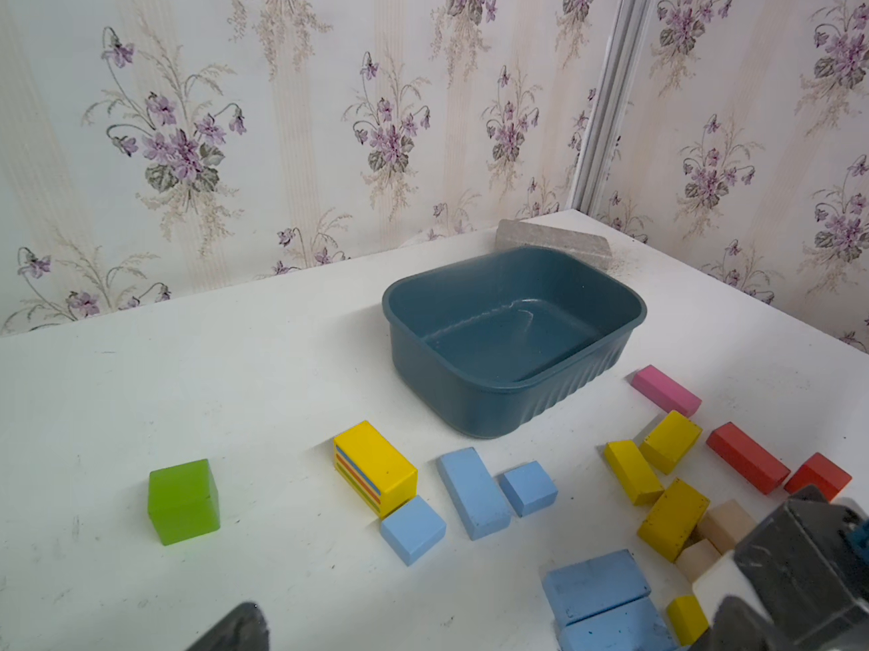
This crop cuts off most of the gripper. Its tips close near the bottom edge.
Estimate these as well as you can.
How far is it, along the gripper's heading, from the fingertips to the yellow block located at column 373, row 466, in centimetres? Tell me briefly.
About 17.3 centimetres, forward only.

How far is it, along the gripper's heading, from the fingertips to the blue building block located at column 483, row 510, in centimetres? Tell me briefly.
About 16.4 centimetres, forward only.

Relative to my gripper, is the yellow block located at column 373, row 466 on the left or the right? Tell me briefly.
Left for the yellow block located at column 373, row 466.

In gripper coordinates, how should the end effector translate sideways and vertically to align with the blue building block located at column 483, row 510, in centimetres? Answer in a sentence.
Move 0.5 centimetres to the left and 12.7 centimetres down.

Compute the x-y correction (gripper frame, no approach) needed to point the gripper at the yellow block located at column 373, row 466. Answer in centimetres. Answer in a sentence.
In the gripper's frame, pointing the fingers straight at the yellow block located at column 373, row 466 calls for a shift of 7.8 centimetres to the left and 9.9 centimetres down.

